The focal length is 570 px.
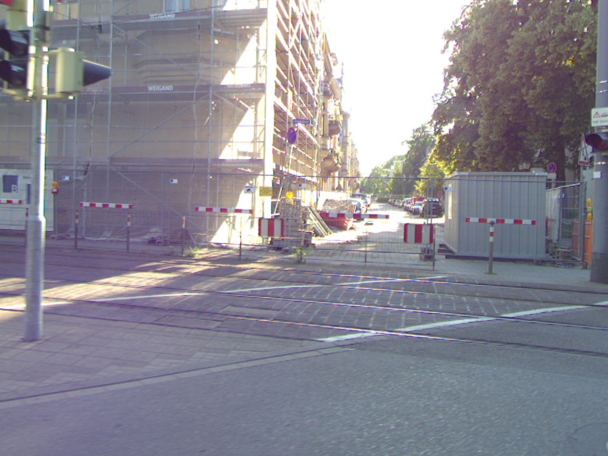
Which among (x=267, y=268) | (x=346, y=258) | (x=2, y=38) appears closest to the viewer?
(x=2, y=38)

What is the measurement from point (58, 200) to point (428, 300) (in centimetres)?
1377

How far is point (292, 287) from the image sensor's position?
884 cm

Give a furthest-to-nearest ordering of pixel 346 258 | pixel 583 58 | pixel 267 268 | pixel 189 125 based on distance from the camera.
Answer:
pixel 583 58 → pixel 189 125 → pixel 346 258 → pixel 267 268

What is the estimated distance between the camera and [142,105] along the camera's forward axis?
17519 mm

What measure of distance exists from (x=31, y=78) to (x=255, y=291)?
449 cm

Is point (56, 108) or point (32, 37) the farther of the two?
point (56, 108)

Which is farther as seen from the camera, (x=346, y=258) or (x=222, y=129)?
(x=222, y=129)

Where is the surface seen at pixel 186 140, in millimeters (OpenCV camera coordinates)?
(-3688, -2612, 17464)

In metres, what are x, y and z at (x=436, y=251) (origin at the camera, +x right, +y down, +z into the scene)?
(3.44, 0.57, 16.05)

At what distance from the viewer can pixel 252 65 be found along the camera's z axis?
15.5 metres

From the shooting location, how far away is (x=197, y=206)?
15.4m

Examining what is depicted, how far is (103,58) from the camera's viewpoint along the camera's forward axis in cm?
1761

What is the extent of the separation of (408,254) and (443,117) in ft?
118

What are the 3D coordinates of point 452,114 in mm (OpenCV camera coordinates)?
(12866, -9739, 52761)

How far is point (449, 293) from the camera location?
29.4ft

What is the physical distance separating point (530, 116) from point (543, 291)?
2330 cm

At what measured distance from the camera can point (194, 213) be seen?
1558 centimetres

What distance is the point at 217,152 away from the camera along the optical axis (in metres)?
17.3

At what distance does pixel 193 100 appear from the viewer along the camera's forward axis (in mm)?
17330

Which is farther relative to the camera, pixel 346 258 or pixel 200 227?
pixel 200 227

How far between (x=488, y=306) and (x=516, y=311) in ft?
1.09

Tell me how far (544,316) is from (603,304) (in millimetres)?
1402
